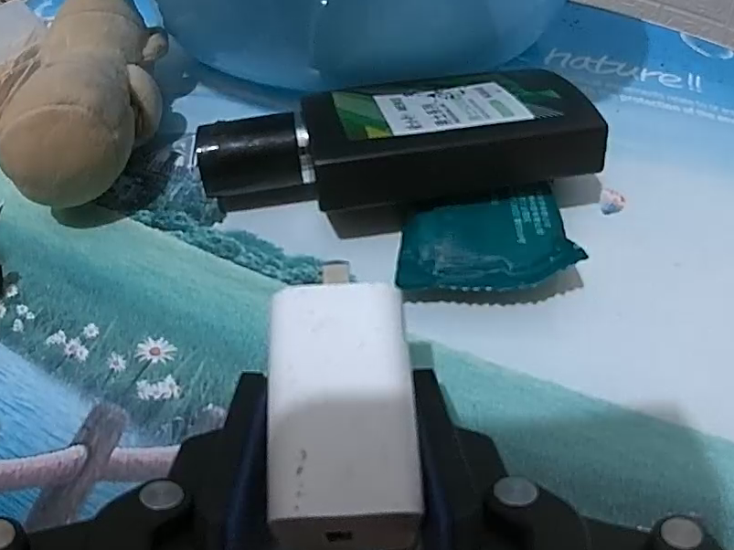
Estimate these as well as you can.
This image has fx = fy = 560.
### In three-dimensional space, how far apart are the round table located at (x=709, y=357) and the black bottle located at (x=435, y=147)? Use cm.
9.9cm.

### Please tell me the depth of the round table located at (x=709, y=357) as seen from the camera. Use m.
0.132m.

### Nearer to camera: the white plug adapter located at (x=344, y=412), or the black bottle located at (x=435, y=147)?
The white plug adapter.

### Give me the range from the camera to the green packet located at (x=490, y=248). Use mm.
148mm.

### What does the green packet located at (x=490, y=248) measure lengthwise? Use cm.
4.9cm.

